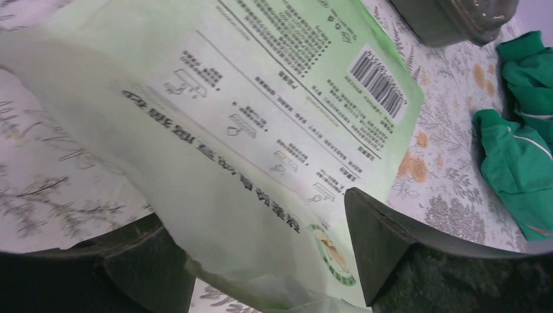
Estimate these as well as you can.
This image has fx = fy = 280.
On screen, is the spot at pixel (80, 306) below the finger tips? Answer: Yes.
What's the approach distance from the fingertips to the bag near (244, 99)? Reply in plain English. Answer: Ignoring sideways offset, the bag is ahead of the fingertips along the tool axis by 80 millimeters.
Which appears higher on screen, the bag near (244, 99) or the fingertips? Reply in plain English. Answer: In the picture, the bag near (244, 99) appears higher than the fingertips.
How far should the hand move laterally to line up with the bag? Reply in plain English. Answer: For the fingers to line up with the bag, the hand should shift 24 millimeters to the left.
